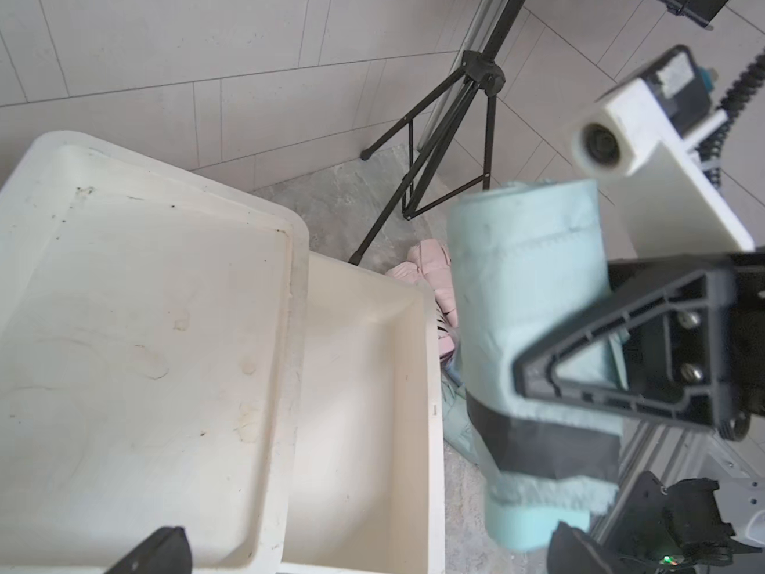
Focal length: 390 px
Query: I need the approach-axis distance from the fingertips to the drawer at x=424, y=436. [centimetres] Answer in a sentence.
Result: The drawer at x=424, y=436 lies ahead of the gripper tips, along the gripper axis, by 18.4 cm.
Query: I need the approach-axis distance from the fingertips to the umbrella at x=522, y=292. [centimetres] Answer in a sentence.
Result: The umbrella at x=522, y=292 lies ahead of the gripper tips, along the gripper axis, by 9.2 cm.
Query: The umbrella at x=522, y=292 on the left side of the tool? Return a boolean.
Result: false
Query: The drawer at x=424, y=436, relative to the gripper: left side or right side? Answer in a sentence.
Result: To grasp the drawer at x=424, y=436, the jaws have to slide right.
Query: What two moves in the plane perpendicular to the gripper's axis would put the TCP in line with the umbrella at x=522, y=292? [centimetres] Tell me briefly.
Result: It's 6.6 cm to the right and 2.2 cm up.
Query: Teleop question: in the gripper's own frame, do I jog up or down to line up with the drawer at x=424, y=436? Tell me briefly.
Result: It's down in the gripper's frame.
